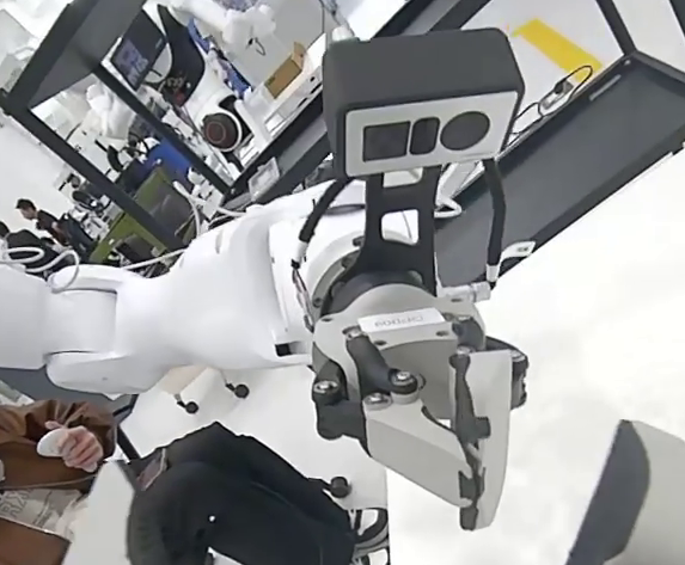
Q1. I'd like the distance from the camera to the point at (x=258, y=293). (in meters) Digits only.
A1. 0.40

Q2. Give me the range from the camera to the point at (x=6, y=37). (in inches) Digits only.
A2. 189

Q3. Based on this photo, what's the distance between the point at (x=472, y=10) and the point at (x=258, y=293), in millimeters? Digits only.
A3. 586

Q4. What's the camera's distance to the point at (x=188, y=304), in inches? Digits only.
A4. 17

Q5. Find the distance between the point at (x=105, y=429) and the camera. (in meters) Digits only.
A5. 1.21

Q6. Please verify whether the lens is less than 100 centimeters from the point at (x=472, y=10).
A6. Yes.

